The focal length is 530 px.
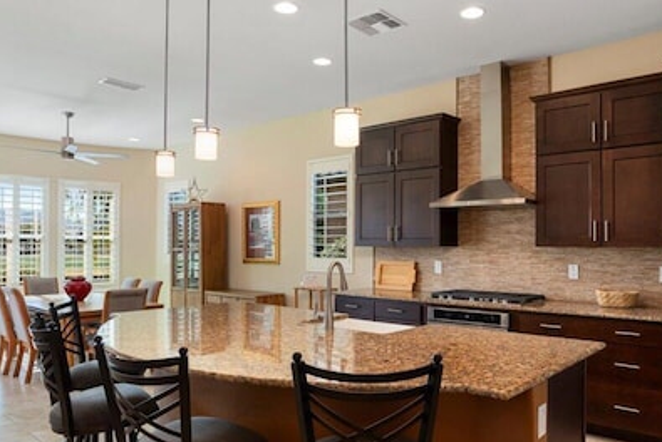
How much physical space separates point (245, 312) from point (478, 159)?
268 cm

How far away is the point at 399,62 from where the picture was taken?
4828mm

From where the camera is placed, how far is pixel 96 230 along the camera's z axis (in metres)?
8.96

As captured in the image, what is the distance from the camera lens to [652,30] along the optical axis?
13.1 feet

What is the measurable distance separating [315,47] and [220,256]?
394 centimetres

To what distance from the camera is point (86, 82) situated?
5586 mm

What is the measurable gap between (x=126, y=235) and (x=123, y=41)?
5.32 meters

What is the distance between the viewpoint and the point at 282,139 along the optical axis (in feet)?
23.2

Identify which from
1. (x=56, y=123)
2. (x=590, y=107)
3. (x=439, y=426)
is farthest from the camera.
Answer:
(x=56, y=123)

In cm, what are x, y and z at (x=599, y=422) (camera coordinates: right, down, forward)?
(193, 145, 365)

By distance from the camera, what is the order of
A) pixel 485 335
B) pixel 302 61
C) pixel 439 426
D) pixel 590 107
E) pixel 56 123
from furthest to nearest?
pixel 56 123 → pixel 302 61 → pixel 590 107 → pixel 485 335 → pixel 439 426

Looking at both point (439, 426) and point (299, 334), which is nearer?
point (439, 426)

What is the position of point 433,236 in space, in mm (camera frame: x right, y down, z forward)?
(967, 156, 4958)

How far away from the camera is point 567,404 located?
237cm

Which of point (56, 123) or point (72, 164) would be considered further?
point (72, 164)

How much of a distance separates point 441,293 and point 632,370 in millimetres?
1699

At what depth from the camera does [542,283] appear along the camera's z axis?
4545 mm

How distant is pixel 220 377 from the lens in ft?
6.25

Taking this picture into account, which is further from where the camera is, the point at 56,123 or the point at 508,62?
the point at 56,123

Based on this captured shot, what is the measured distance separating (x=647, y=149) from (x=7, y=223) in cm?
819

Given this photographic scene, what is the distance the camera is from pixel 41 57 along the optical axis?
486cm

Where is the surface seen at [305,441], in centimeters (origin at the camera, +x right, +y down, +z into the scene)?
(-8, 72, 170)

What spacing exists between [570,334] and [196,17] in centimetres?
351
